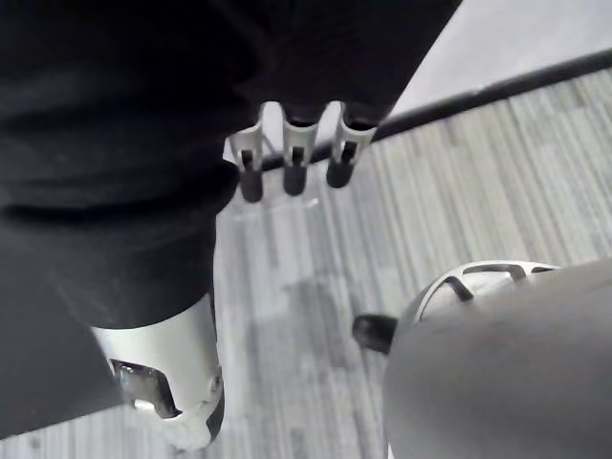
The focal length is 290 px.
Question: the camera and point (540,370) more than 0.04 m apart? (Y/N)
Answer: Y

Question: Depth reading at point (469,163)?
Answer: about 0.592 m

Question: how far away is point (257,412) from the camera in this shot
Answer: about 0.575 m

Question: What's the distance from my viewpoint to point (383,187)?
Answer: about 0.629 m

Question: What distance is point (397,170) from the camera at?
Answer: about 0.631 m

